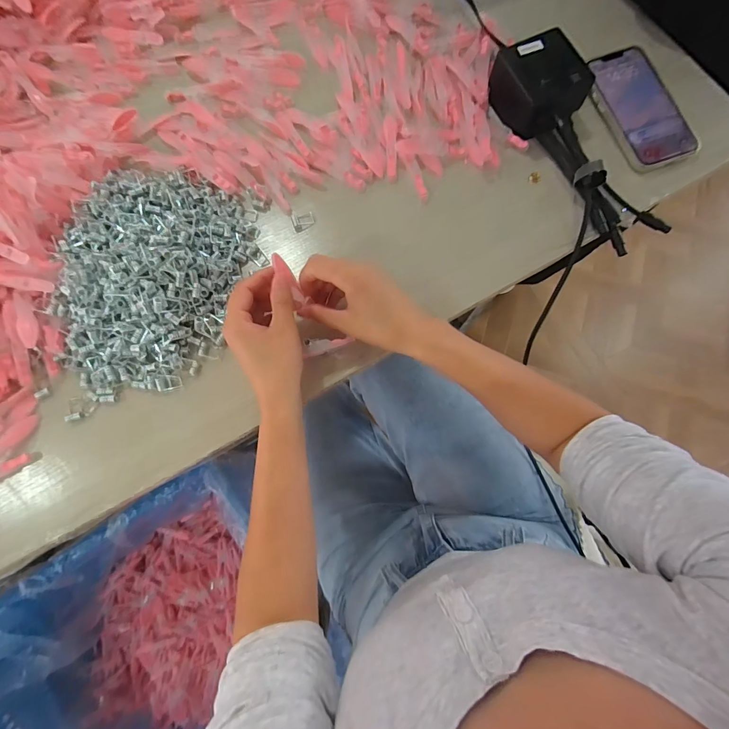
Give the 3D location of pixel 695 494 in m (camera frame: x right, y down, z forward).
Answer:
(0.203, 0.080, 0.230)

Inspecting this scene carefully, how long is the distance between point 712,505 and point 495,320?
97.3 centimetres

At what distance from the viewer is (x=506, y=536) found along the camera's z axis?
405mm

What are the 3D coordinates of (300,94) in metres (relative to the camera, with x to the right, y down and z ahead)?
(-0.073, -0.308, 0.428)

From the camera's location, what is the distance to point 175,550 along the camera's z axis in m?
0.895

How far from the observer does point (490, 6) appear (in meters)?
0.509

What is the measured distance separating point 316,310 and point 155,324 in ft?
0.505

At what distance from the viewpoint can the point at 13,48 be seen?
17.04 inches

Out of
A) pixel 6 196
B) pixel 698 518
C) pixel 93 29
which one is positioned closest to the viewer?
pixel 698 518

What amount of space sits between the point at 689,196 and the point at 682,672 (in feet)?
5.148

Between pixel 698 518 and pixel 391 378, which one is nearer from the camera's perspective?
pixel 698 518

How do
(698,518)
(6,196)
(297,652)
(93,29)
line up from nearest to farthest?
(698,518)
(297,652)
(6,196)
(93,29)

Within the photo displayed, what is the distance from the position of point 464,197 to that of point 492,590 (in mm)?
363

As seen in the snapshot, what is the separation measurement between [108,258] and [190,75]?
0.259m

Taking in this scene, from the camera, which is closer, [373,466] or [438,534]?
[438,534]

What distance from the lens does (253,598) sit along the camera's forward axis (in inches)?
11.90

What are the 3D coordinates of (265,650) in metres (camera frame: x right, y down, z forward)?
(-0.071, 0.206, 0.270)

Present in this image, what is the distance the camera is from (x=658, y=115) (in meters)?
0.401

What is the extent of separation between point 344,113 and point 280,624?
0.497 m

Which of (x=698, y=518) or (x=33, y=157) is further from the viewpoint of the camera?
(x=33, y=157)

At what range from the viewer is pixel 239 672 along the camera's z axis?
0.262m

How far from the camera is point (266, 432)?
0.316m

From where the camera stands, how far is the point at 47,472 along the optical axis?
364 mm
